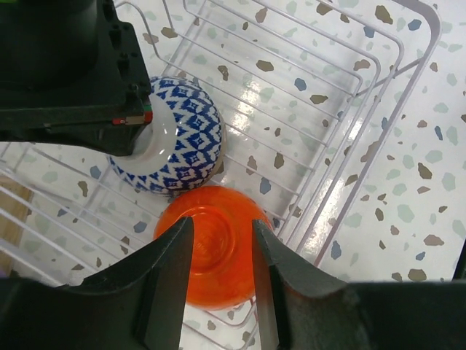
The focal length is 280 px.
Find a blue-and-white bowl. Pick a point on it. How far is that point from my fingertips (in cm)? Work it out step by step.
Where the fingertips would meet: pixel (222, 224), depth ≈ 14.8 cm
Blue-and-white bowl: pixel (182, 138), depth ≈ 23.0 cm
Forward = object depth - fingertip depth = 23.0 - 14.8 = 8.2 cm
Right of the fingertips ≈ -3.7 cm
Down from the fingertips ≈ -5.5 cm
Distance = √(forward² + right² + down²) = √(8.2² + (-3.7)² + (-5.5)²) = 10.5 cm
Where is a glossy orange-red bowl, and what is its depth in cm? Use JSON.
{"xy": [211, 248], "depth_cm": 20.8}
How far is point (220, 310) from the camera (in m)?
0.305
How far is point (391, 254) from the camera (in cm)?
30.2
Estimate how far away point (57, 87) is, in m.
0.118
